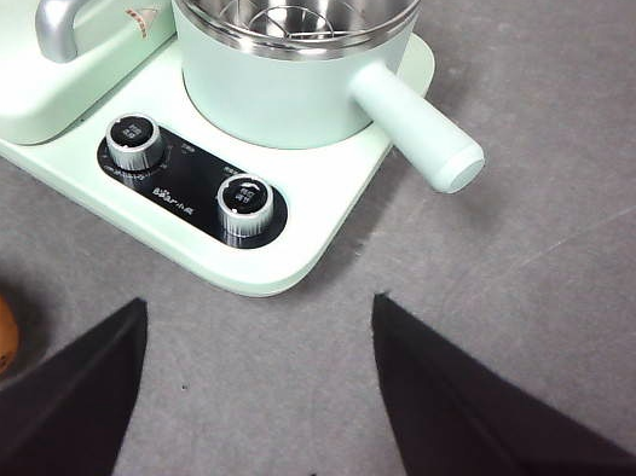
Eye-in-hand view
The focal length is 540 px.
- Tearing strips off a print of this image starting at its bottom, which of the knob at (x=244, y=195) or the lid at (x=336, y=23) is torn away first?
(A) the knob
(B) the lid
- A
- A curtain is raised over the photo from its bottom edge. Which of the lid or the knob gets covered first?
(A) the lid
(B) the knob
- B
